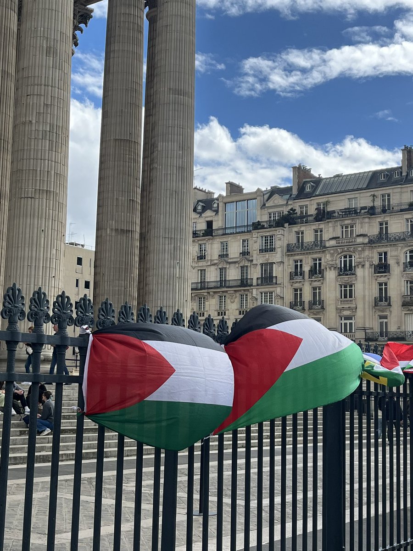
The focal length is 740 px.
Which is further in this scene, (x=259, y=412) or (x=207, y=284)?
(x=207, y=284)

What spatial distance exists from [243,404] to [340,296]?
218 ft

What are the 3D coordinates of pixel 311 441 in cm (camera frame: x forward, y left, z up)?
(2319, -328, -520)

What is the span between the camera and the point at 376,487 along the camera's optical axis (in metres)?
6.11

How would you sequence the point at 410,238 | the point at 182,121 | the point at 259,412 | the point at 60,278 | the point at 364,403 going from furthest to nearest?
the point at 410,238 → the point at 182,121 → the point at 60,278 → the point at 364,403 → the point at 259,412

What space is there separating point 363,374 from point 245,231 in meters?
71.7

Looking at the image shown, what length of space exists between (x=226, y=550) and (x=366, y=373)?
12.2 ft

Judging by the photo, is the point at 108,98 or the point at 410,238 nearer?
the point at 108,98

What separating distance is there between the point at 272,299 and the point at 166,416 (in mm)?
70313

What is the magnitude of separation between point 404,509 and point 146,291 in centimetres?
2009

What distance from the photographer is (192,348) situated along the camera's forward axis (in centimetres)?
430

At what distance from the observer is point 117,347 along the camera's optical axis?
13.4ft

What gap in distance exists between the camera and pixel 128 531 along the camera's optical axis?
9.27m

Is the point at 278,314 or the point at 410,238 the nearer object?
the point at 278,314

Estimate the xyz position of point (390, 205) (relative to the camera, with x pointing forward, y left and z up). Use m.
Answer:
(69.81, -17.34, 6.63)

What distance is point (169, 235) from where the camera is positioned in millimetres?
26359

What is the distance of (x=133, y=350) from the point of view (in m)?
4.06

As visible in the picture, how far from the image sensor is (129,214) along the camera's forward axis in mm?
27891

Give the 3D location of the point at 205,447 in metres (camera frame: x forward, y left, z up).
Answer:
(4.68, 0.01, -1.08)

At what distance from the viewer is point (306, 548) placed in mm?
5449

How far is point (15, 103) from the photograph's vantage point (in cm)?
2219

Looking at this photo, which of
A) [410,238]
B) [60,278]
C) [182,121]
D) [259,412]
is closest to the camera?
[259,412]

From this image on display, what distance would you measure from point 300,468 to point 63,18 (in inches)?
562
